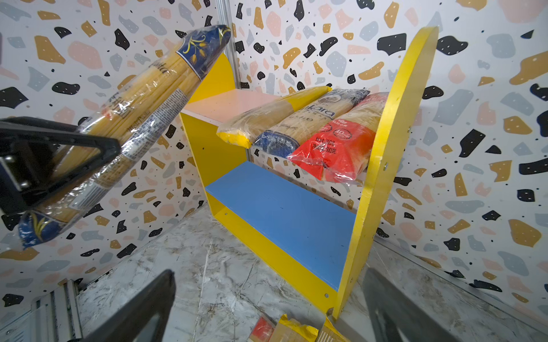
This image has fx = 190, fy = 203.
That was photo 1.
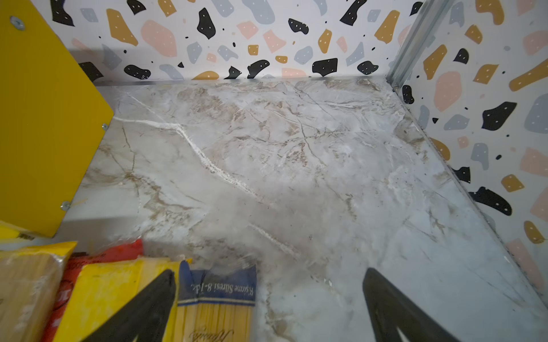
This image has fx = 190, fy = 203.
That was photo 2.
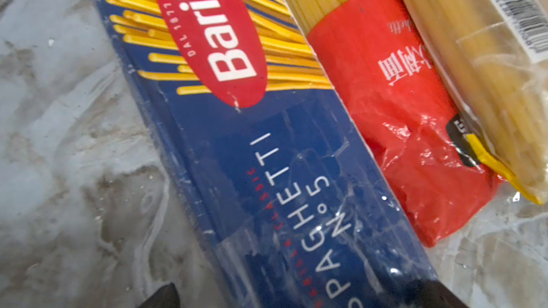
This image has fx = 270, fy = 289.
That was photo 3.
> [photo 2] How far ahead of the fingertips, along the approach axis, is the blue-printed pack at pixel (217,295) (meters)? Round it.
0.04 m
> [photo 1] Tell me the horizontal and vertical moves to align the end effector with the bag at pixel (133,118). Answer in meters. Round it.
0.14 m left and 0.04 m up
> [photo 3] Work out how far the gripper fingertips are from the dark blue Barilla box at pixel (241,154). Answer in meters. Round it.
0.05 m
